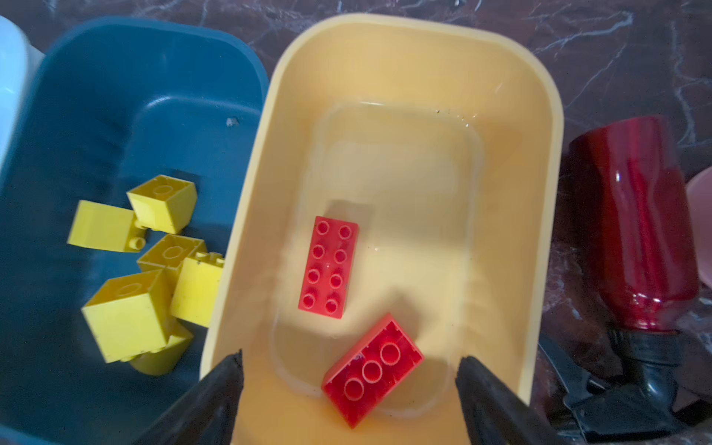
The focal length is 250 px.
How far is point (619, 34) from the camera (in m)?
0.202
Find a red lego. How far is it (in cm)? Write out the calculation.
Pixel: (369, 371)
Edge pixels: (335, 404), (406, 335)
Apparent span = √((406 − 335)² + (404 − 335)²) = 99 px
Actual span ≈ 6.2 cm
Distance from the camera = focal length × actual span ÷ apparent span = 250 × 6.2 ÷ 99 = 15.7 cm
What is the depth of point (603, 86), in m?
0.198
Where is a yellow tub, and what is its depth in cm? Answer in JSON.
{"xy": [411, 124], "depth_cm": 20.1}
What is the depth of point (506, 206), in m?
0.160
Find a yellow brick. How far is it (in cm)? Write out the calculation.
Pixel: (132, 323)
Edge pixels: (119, 277), (140, 353)
Apparent span = √((140 − 119)² + (353 − 277)²) = 79 px
Actual span ≈ 4.8 cm
Distance from the camera = focal length × actual span ÷ apparent span = 250 × 4.8 ÷ 79 = 15.2 cm
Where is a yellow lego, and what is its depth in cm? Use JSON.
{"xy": [107, 227], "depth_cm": 19.0}
